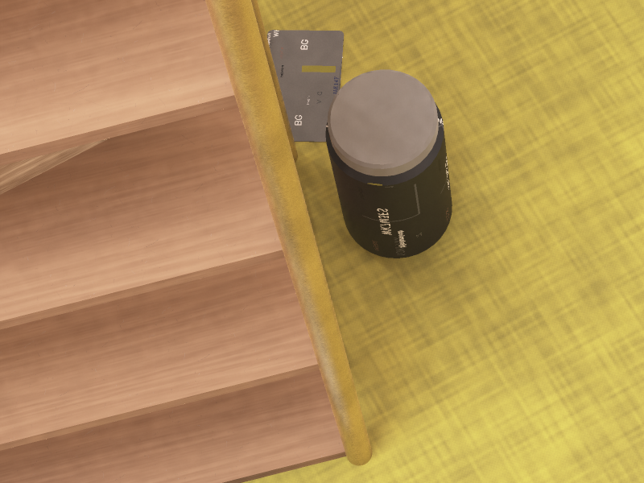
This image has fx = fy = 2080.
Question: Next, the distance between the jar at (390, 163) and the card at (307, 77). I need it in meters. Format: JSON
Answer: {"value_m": 0.2}

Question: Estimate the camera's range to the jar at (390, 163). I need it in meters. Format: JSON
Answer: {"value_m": 1.3}

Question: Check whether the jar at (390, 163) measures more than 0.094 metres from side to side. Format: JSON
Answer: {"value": false}

